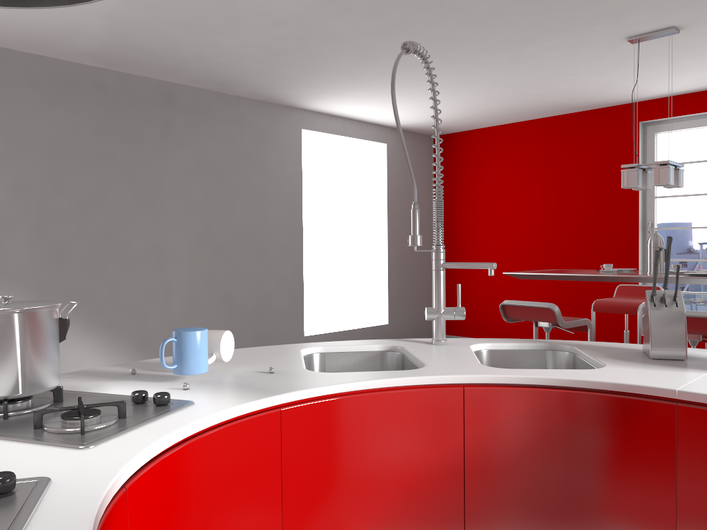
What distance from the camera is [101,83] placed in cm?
472

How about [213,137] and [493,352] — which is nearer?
[493,352]

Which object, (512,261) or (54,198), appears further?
(512,261)

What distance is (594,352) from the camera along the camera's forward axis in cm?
176

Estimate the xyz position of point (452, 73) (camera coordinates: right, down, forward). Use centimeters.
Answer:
(80, -156, 497)

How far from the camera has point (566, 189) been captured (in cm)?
655

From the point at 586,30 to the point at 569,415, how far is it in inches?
132

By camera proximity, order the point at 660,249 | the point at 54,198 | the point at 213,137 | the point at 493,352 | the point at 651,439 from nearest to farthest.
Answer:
the point at 651,439, the point at 493,352, the point at 660,249, the point at 54,198, the point at 213,137

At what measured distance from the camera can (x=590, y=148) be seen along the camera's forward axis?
6352 mm

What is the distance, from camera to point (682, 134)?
5.85 m

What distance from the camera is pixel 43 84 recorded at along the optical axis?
14.5 ft

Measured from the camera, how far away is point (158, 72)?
4.85 meters

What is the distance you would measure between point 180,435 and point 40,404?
33 cm

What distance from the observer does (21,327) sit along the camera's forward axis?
1114mm

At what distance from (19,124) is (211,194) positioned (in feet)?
5.27

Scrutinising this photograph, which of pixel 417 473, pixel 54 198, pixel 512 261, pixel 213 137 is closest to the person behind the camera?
pixel 417 473

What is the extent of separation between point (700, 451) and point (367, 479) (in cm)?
71

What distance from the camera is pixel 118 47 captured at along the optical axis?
426 centimetres

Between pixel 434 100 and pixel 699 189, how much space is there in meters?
4.91

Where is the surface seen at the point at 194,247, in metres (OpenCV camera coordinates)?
(-1.38, -0.15, 5.31)

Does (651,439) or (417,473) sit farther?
(417,473)

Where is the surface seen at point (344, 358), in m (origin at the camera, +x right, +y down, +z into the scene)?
(-0.03, 0.29, 1.92)

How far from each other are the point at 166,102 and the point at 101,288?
1634 mm
